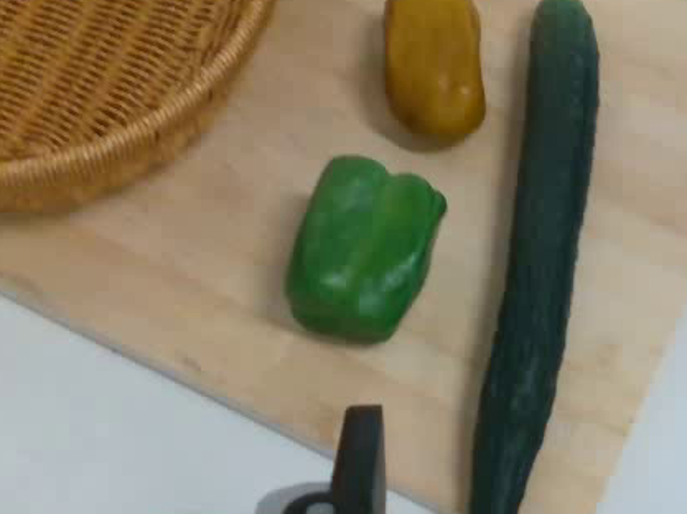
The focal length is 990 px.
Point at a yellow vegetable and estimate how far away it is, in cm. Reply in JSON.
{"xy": [434, 58], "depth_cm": 50.7}
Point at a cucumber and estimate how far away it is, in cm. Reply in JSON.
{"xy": [537, 269], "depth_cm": 48.3}
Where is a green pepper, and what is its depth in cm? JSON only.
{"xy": [364, 244], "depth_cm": 45.2}
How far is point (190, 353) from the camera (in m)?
0.488
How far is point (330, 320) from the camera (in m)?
0.462
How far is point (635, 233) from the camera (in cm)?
53.4
